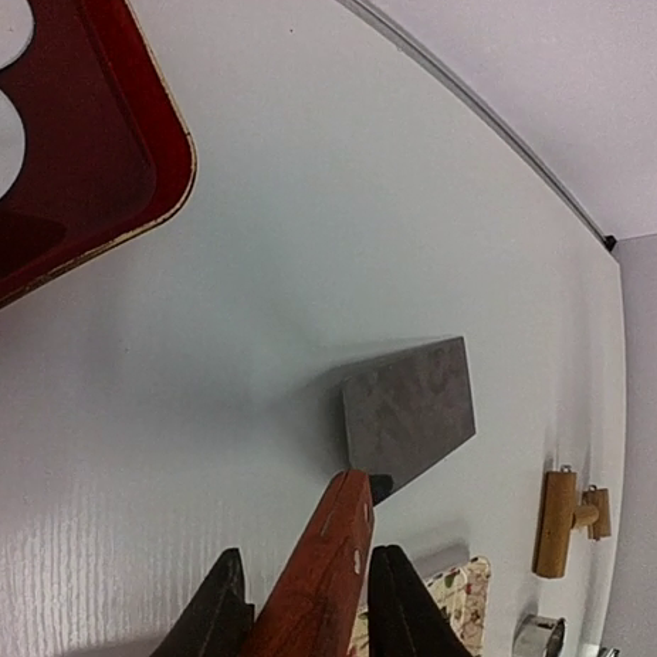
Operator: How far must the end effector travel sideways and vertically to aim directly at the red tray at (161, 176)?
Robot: Left by 0.06 m / up by 0.06 m
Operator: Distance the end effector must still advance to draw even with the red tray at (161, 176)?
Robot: 0.13 m
